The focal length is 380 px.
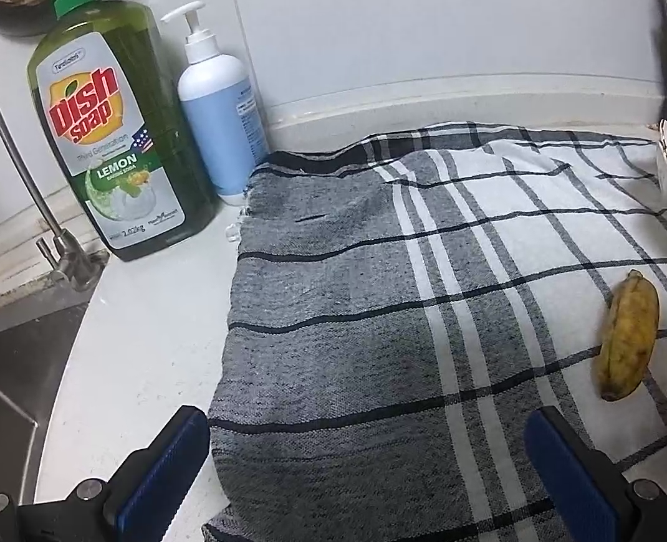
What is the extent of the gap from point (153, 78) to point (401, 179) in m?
0.219

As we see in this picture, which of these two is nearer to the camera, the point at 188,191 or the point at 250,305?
the point at 250,305

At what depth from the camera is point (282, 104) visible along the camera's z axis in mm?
363

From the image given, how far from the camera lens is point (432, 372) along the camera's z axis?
183 mm

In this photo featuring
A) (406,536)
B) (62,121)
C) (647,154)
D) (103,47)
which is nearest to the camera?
(406,536)

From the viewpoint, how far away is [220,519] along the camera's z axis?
142mm

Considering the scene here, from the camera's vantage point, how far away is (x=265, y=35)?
31.2cm

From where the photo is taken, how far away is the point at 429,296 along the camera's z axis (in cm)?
22.0

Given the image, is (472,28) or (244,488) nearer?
(244,488)

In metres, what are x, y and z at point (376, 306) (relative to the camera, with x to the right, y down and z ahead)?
(0.025, 0.020, 0.222)

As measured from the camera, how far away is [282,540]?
130mm

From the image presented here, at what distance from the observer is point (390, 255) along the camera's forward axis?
0.253 m

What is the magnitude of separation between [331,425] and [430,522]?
2.54 inches

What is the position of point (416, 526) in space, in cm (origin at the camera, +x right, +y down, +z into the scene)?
(3.2, 10.3, 12.8)

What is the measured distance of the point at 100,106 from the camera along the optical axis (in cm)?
22.6

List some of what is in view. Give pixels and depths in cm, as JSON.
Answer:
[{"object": "green dish soap bottle", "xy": [109, 139], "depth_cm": 24.4}, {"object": "banana", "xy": [626, 334], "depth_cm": 14.3}, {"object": "faucet", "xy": [67, 255], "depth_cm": 31.6}, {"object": "white pump bottle", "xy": [219, 120], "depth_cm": 28.7}]

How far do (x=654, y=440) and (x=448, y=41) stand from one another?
38.0cm

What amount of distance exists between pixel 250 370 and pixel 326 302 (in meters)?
0.061
